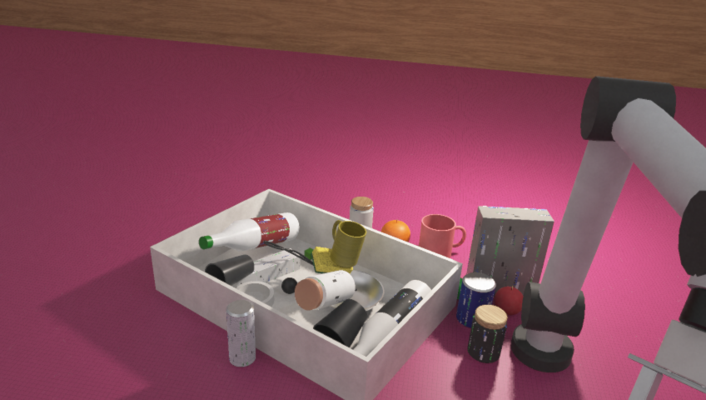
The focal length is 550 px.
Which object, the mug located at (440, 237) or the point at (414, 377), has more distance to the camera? mug located at (440, 237)
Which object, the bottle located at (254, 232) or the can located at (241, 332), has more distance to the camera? bottle
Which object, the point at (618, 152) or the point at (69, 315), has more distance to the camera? point at (69, 315)
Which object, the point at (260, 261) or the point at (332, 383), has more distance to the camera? point at (260, 261)
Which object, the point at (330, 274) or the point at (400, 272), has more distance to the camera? point at (400, 272)
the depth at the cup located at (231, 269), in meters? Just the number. 1.2
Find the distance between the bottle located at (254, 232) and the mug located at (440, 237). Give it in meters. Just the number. 0.5
